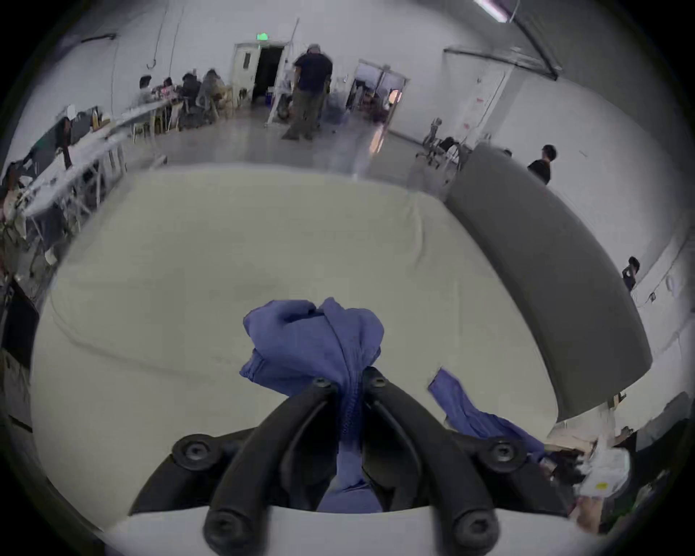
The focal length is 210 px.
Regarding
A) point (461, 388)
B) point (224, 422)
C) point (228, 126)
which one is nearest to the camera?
point (224, 422)

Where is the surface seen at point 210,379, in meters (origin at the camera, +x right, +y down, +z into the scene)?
(-0.271, 0.199, 0.316)

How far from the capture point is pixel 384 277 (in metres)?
0.62

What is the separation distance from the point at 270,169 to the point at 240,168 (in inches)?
5.94

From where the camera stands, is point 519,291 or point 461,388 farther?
point 519,291

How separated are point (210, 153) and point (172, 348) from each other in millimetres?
2641

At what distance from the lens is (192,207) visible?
0.58m

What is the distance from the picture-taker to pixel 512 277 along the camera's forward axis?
809 millimetres

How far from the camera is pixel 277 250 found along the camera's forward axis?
569 millimetres

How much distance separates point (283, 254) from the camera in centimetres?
56.7

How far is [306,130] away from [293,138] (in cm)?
24.7

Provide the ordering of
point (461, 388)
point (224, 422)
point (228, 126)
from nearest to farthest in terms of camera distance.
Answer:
point (224, 422), point (461, 388), point (228, 126)

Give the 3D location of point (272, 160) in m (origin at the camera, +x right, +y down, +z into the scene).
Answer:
(-0.867, -1.367, 2.035)

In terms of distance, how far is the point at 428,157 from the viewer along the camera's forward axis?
14.239 feet

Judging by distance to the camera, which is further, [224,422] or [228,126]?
[228,126]

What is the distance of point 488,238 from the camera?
937mm

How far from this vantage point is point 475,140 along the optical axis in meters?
4.98

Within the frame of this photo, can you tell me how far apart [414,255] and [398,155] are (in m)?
4.27

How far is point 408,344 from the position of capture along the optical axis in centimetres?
50.3

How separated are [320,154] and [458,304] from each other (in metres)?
2.73

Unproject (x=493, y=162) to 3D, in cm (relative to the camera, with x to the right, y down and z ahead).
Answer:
(81.1, -64.7, 84.1)

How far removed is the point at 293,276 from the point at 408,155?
16.596 feet

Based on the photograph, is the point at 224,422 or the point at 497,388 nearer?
the point at 224,422
